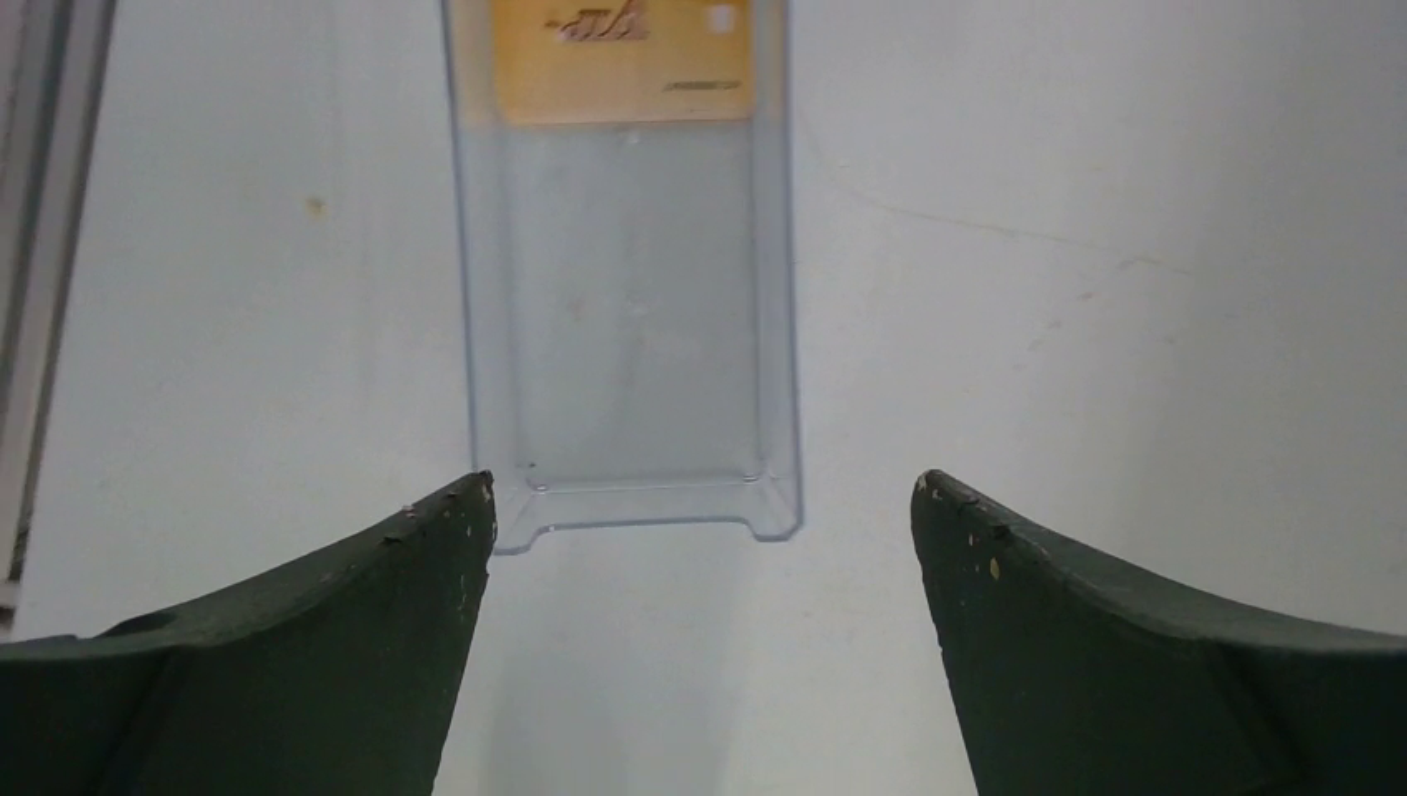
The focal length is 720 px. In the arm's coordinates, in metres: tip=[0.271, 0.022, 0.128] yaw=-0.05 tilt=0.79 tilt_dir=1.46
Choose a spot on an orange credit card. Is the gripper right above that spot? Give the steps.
Orange credit card: pixel (603, 62)
Going straight down, the gripper lands at: (685, 423)
Gap right in the image: about -0.028 m
Gap up in the image: about 0.128 m
Image right, in the arm's axes = (cos(yaw), sin(yaw)) = (cos(-0.05), sin(-0.05)) = (0.999, -0.050)
Image up, in the arm's axes = (-sin(yaw), cos(yaw)) = (0.050, 0.999)
Move = gap right * image right + gap up * image up = -0.028 * (0.999, -0.050) + 0.128 * (0.050, 0.999) = (-0.022, 0.129) m
New position = tip + move = (0.271, 0.022) + (-0.022, 0.129) = (0.249, 0.151) m
Distance to move = sqrt((-0.022)^2 + 0.129^2) = 0.131 m
Lined up (within 0.02 m)? 0.131 >= 0.02, so no
